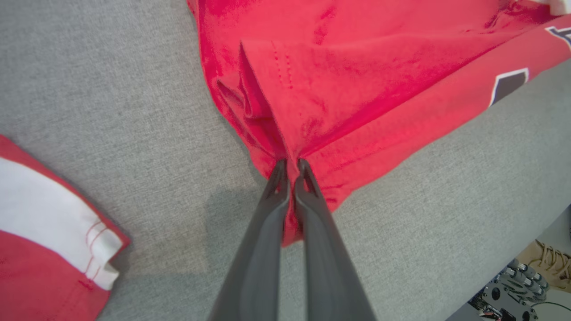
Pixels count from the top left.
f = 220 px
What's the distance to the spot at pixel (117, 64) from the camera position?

13.3 centimetres.

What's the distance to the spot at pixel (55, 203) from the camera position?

10.7 centimetres.

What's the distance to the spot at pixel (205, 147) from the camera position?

13.7 centimetres.

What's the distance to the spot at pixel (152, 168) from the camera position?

12.9 centimetres.

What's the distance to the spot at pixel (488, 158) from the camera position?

18.9 centimetres.

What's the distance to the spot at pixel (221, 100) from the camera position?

13.5 centimetres.

